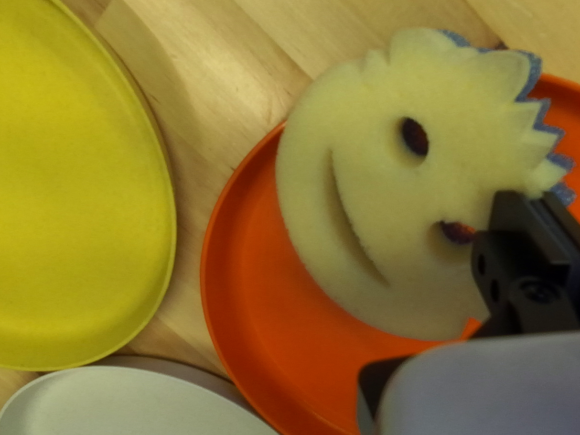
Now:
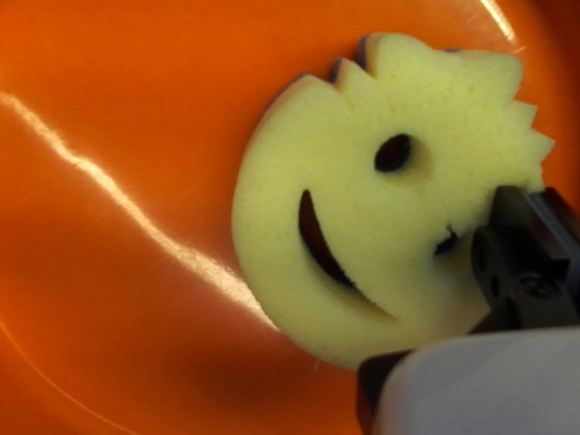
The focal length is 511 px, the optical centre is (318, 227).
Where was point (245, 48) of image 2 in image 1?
hidden
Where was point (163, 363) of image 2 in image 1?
[342, 366]
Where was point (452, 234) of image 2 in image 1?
moved
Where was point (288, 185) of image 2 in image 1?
moved
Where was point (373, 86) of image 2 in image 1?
moved
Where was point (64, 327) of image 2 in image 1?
[287, 331]
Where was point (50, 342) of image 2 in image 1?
[277, 338]
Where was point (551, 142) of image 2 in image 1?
moved
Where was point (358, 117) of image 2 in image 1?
moved
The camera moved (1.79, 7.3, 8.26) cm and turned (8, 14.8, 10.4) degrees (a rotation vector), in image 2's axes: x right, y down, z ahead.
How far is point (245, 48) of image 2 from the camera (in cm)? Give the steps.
In image 1: hidden, so can't triangulate
Depth by eye ≈ 17.1 cm
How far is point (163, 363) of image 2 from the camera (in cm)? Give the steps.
In image 1: (342, 366)
Lens distortion: small
With the camera's turn undone = (342, 366) rotated by (-8, -14.8, -10.4) degrees = (240, 454)
Parallax in y = 454 - 363 = 91 px
Pixels from centre = 454 - 227 = 227 px
Depth = (focal length · move down - pixels from centre · move ahead) / parallax = (511 · 7.3 - 227 · 8.26) / 91 = (3730.3 - 1875.02) / 91 = 1855.28 / 91 = 20.4 cm
